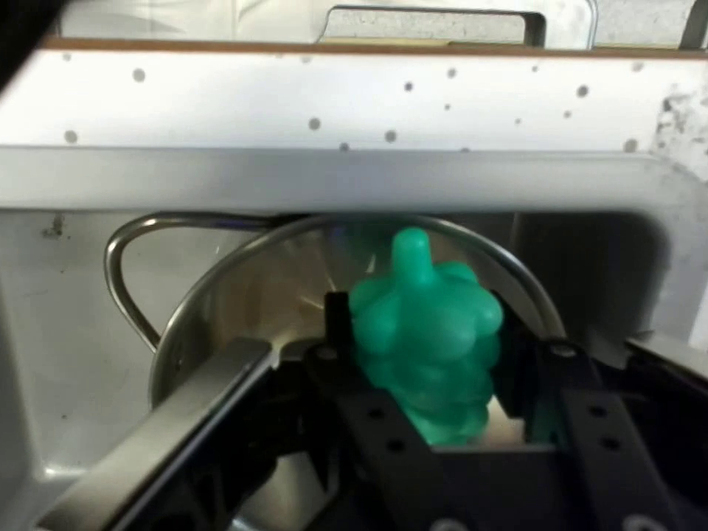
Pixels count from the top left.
<question>How far back from the lens is the spot at pixel (138, 77)? No need to be exact.</question>
<answer>133mm</answer>
<question>Need the closer of the green grapes at (425, 318) and the spot at pixel (1, 473) to the camera.</question>
<answer>the green grapes at (425, 318)</answer>
<question>Is the sink at (74, 180) in excess of 55mm from the lens?</question>
<answer>yes</answer>
